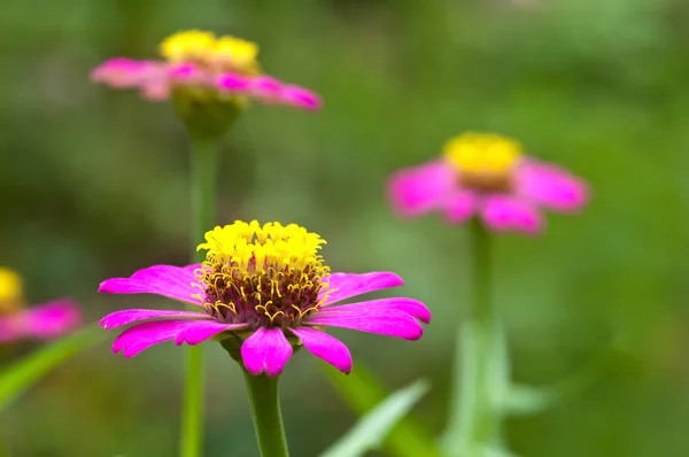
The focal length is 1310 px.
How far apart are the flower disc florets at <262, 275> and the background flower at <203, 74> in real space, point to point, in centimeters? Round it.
It comes to 7cm.
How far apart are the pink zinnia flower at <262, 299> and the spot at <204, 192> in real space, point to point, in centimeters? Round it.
It comes to 6cm.
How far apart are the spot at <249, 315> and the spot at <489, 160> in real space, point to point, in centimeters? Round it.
It comes to 16cm.
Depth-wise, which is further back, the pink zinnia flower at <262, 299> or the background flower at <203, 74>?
Looks like the background flower.
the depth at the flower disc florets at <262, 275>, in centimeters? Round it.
It's roughly 20cm from the lens.
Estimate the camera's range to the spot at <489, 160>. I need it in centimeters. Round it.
Close to 35cm.
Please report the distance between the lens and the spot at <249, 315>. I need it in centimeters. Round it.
Looks like 20cm.
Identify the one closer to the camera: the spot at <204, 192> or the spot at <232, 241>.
Should be the spot at <232, 241>.
